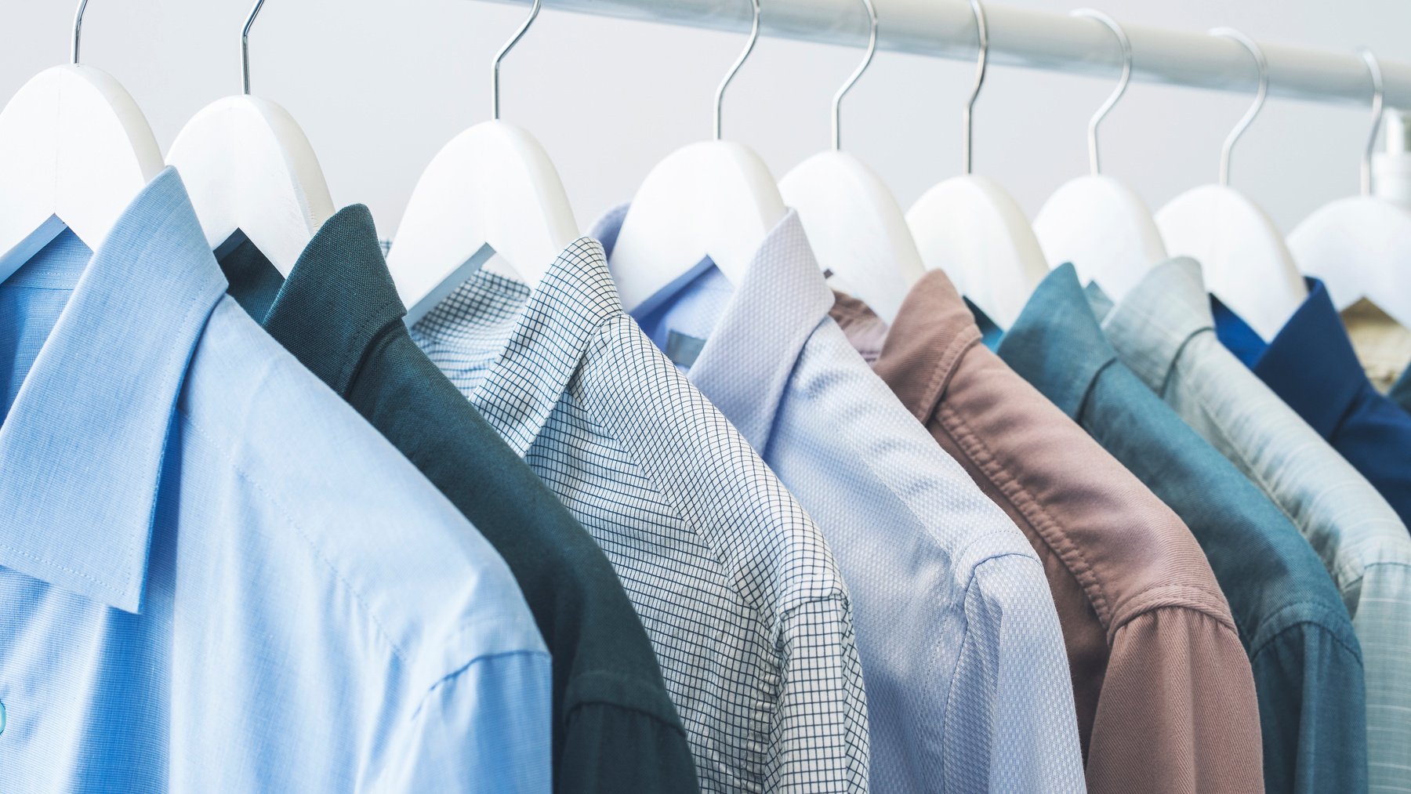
Query: Please compare the shirt collar at (755, 326) and the white wooden hanger at (1238, 234) and say which is nearer to the camera.
Result: shirt collar
